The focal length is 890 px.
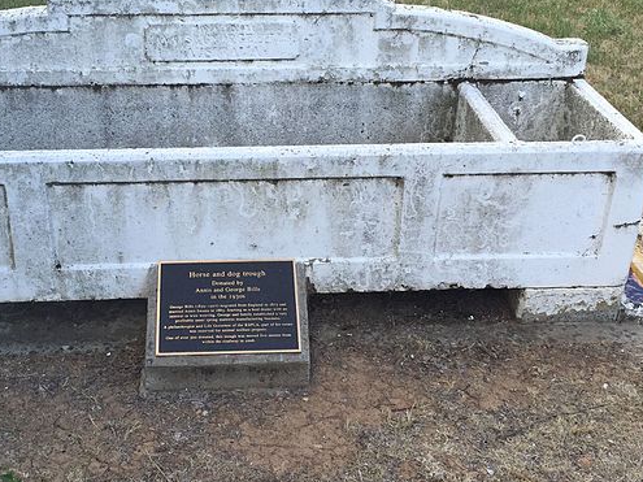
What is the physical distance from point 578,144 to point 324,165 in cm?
128

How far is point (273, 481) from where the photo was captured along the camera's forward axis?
3826mm

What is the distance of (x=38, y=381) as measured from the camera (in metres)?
4.32

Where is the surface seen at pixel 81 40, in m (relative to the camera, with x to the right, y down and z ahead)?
(-1.42, -1.18, 5.09)

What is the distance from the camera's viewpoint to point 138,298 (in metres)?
4.65

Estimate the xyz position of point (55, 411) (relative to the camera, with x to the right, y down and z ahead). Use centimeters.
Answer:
(-125, 80, 414)

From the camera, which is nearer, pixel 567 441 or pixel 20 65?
pixel 567 441

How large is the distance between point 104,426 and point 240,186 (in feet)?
4.25

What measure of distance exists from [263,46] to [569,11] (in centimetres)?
595

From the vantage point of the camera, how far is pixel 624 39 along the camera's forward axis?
938cm

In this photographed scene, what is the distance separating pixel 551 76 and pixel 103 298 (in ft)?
9.99

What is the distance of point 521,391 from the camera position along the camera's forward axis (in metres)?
4.43

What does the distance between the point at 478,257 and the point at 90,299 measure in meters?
2.05

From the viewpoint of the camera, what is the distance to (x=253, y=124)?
5591 mm

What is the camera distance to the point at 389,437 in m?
4.09

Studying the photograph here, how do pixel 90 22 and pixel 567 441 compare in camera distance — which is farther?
pixel 90 22

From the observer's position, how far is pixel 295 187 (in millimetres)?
4373

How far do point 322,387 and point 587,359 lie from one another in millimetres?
1390

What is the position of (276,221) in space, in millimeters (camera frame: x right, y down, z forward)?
(-230, -99, 4454)

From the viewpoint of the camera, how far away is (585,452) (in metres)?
4.07

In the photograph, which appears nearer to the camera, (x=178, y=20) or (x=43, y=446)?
(x=43, y=446)
